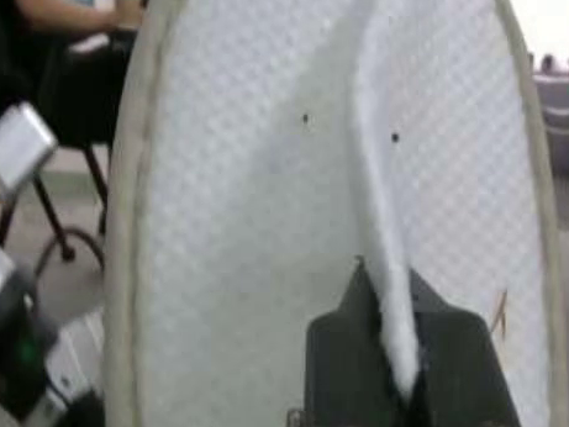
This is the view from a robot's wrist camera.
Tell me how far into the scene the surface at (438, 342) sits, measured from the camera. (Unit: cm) Its depth is about 10.3 cm.
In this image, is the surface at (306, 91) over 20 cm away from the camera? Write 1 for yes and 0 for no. 0
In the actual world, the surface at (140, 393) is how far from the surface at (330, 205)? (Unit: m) roughly 0.050 m
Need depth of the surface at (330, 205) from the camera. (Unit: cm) Estimated at 12.8 cm.
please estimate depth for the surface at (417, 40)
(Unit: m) Maybe 0.138 m.
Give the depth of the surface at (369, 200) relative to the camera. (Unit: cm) The camera is 11.9 cm from the surface at (369, 200).
